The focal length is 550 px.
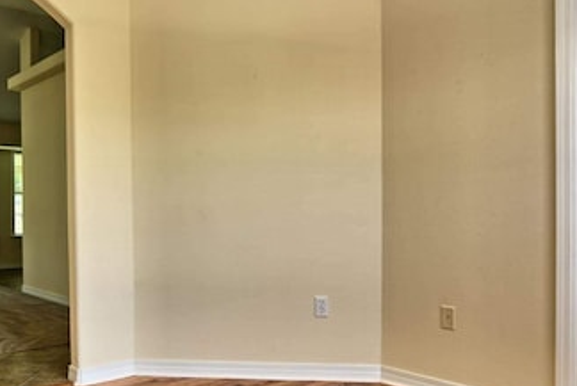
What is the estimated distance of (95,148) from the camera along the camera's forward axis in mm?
3247

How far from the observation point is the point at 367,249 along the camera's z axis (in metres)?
3.39

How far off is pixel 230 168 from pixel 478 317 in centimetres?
161

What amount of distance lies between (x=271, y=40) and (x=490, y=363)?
218 centimetres

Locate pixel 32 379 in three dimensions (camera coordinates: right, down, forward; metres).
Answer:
(-1.58, 1.16, 3.17)

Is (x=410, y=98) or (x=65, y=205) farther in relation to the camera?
(x=65, y=205)

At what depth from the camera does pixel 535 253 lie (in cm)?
283

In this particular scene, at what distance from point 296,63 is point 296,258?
118 centimetres

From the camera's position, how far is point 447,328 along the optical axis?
312 cm

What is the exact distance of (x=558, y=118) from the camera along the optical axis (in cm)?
274

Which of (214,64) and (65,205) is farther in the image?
(65,205)

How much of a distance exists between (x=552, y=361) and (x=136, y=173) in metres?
2.48

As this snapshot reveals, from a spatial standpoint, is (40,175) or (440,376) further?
(40,175)

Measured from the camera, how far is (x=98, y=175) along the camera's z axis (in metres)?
3.26

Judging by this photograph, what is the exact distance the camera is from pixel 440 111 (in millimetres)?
3161

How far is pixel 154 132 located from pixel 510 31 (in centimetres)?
203

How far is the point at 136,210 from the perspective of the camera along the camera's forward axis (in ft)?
11.2

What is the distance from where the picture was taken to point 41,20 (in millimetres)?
6249

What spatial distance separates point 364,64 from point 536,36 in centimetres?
92

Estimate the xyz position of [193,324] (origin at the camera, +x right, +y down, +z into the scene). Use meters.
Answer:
(-0.61, 0.83, 3.38)

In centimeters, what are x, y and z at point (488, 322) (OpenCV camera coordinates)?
(101, 67, 298)
